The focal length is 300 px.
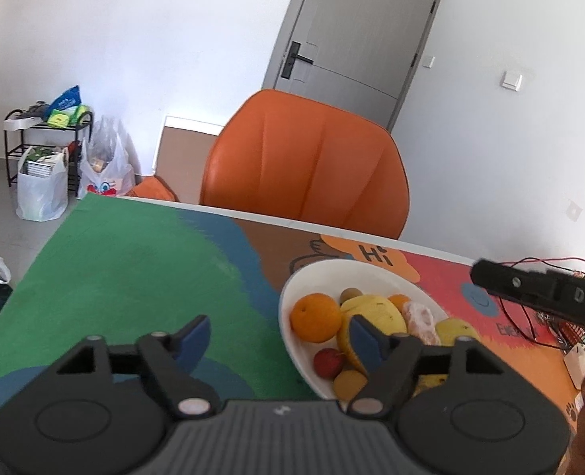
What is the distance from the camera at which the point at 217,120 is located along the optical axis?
1.60 m

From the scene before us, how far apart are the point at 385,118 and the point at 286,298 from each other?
1.84m

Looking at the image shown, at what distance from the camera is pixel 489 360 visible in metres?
0.07

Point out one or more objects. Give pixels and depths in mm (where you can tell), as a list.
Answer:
- small red fruit [327,363]: 213 mm
- small brown kiwi [351,293]
- orange chair [305,168]: 668 mm
- large yellow lumpy fruit [374,315]
- white bowl [291,335]: 215 mm
- black rack [42,144]: 1238 mm

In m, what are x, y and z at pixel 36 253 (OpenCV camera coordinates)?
(-1.209, 0.059, 1.010)

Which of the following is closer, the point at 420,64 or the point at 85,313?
the point at 85,313

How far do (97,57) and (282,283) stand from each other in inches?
71.09

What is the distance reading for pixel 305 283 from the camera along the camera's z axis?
0.899 feet

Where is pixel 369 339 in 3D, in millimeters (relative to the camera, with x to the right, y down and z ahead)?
(32, 41, 112)

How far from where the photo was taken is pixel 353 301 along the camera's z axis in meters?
0.24

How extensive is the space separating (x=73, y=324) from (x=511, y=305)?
67.7cm

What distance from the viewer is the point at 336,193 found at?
0.69 metres

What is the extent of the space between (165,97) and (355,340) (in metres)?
1.76

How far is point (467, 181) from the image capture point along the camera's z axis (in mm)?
1141

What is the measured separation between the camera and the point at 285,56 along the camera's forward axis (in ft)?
4.77

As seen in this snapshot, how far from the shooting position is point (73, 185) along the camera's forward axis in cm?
139.4

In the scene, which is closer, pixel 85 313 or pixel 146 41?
pixel 85 313

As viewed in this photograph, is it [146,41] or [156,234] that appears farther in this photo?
[146,41]
